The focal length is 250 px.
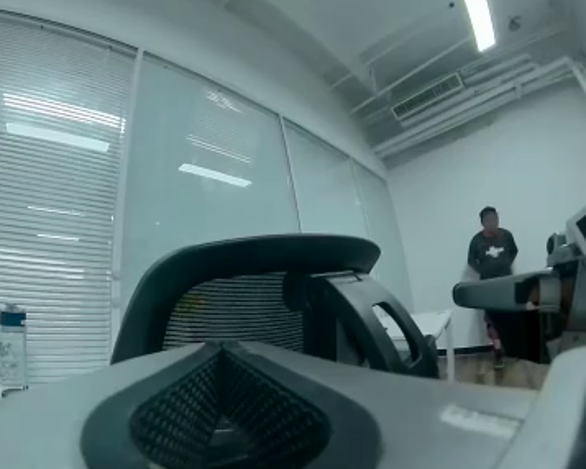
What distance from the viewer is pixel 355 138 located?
2.83 meters

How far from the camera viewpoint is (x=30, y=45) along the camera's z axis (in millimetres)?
499

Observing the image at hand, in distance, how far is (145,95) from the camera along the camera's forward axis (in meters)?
0.93

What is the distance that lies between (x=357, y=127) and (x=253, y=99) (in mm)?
1867

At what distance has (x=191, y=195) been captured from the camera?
101.5 cm

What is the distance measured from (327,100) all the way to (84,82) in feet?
7.84

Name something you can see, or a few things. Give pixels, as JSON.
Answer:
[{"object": "person", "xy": [486, 253]}]

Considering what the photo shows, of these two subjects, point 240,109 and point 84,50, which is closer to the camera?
point 84,50

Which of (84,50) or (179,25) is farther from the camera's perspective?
(179,25)

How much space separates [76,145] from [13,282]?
21.95 inches

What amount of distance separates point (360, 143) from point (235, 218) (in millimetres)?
2268

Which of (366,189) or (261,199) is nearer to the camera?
(261,199)

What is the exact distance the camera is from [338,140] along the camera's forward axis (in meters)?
2.45

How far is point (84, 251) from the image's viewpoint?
624 millimetres

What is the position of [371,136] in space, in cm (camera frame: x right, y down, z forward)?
(112.3, -130.8, 339.0)

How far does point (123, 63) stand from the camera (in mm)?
869

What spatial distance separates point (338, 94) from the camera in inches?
116.23

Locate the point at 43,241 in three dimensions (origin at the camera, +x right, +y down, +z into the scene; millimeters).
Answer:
(-769, 32, 519)
